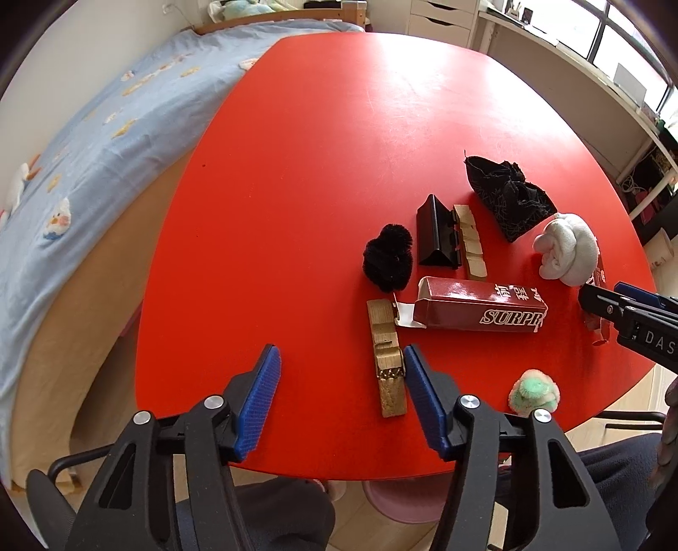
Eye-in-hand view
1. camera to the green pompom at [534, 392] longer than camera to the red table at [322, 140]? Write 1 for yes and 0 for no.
0
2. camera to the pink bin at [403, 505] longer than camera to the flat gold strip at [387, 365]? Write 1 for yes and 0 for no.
1
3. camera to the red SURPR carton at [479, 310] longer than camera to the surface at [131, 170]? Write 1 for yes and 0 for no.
0
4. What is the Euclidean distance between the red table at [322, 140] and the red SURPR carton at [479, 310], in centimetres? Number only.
17.2
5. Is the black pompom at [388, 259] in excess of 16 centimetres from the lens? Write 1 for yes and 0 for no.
0
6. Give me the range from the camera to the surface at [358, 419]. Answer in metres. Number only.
0.112
